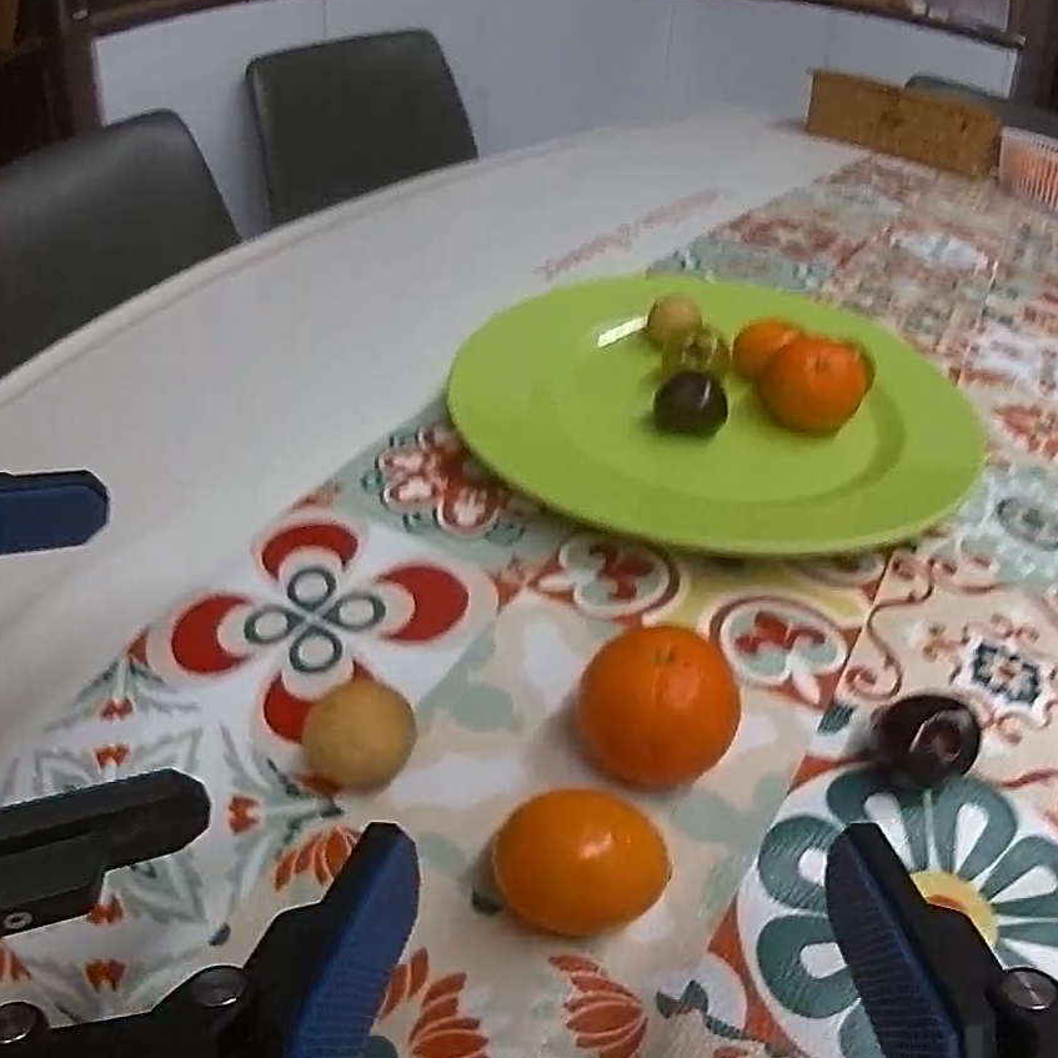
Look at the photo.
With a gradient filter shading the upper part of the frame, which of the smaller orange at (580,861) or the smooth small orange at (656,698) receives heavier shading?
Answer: The smooth small orange
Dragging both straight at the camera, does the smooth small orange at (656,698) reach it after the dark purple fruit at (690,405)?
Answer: No
